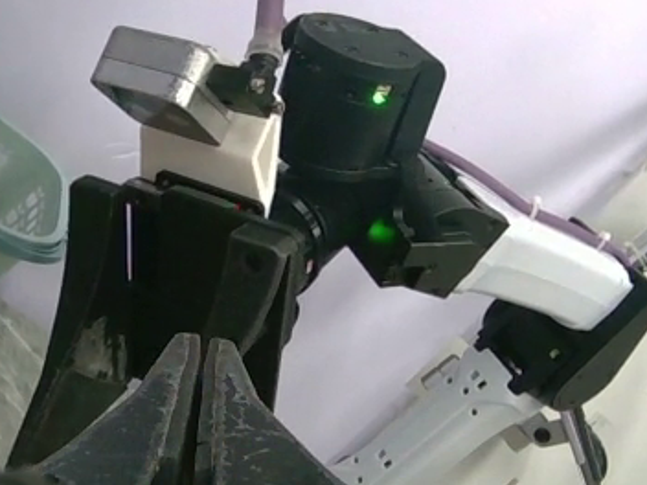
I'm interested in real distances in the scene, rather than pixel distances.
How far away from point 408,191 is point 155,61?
0.568ft

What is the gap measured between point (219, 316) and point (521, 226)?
0.825 feet

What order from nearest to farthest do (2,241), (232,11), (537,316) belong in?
(2,241), (537,316), (232,11)

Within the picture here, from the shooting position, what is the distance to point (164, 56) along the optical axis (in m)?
0.240

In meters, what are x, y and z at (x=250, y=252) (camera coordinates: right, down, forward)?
(-0.026, 0.004, 0.252)

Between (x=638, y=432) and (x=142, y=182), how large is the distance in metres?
1.467

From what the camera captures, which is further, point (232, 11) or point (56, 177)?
point (232, 11)

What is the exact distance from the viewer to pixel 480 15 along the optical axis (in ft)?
2.719

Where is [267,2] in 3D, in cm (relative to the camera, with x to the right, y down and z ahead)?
(-2.1, -8.7, 26.4)

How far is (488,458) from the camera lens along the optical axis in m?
1.108

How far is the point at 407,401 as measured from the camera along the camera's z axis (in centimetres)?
106.6

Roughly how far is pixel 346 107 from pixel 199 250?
0.093 meters

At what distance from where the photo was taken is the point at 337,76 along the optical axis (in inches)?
12.19

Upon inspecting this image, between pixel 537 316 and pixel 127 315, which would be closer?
pixel 127 315

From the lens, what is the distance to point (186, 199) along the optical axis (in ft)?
0.889

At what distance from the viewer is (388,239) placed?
375 millimetres

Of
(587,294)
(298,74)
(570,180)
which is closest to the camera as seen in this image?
(298,74)

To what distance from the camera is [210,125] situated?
255 millimetres

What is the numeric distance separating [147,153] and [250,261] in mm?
68

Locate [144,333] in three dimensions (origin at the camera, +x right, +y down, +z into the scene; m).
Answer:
(-0.078, 0.040, 0.306)

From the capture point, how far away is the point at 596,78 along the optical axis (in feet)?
3.077

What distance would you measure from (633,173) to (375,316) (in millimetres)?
413

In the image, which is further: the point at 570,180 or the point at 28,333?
the point at 570,180
